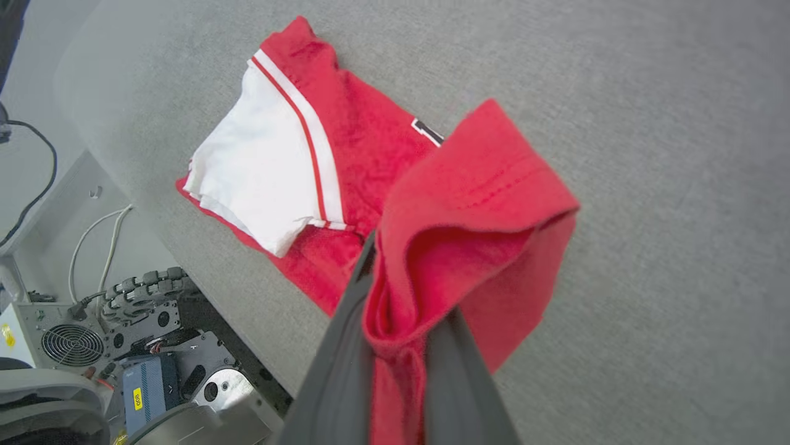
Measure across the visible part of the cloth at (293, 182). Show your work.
True size ≈ 16.4 cm
Edges: (243, 243), (372, 87)
Size in the image = √((372 − 243)² + (243 − 87)²) = 202 px
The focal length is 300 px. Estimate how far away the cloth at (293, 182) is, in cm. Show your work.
Depth = focal length × true size / size in the image = 300 × 16.4 / 202 = 24.4 cm
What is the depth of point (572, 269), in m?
0.183
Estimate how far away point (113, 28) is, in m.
0.390
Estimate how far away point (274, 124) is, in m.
0.238
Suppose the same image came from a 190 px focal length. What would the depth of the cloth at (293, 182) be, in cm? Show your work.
Depth = focal length × true size / size in the image = 190 × 16.4 / 202 = 15.4 cm
